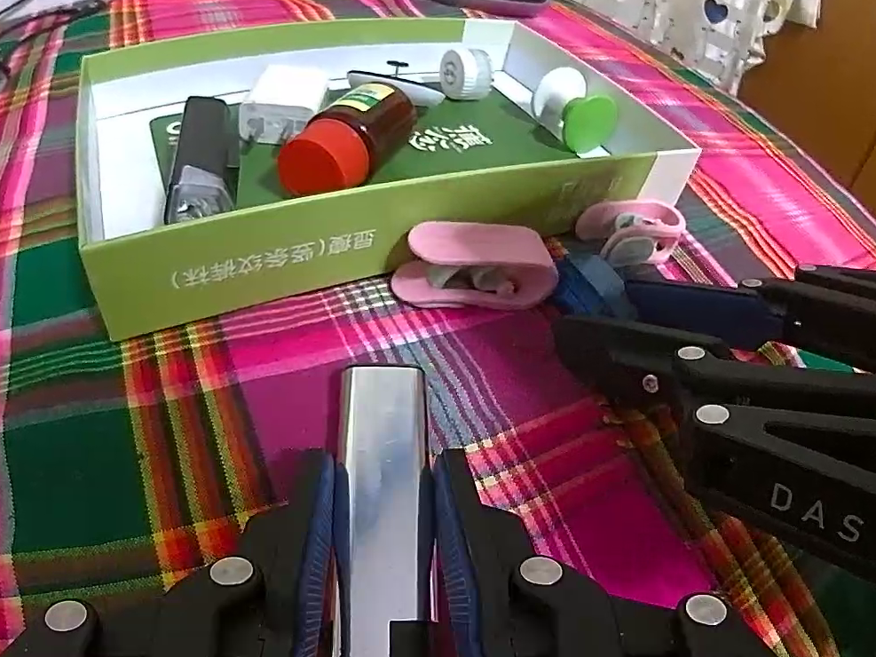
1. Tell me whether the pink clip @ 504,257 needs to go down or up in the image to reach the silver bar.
down
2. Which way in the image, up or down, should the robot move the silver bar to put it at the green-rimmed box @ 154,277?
up
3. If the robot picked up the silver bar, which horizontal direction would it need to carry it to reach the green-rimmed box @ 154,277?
left
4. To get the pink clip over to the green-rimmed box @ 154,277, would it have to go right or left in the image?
left
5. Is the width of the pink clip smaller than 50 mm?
yes
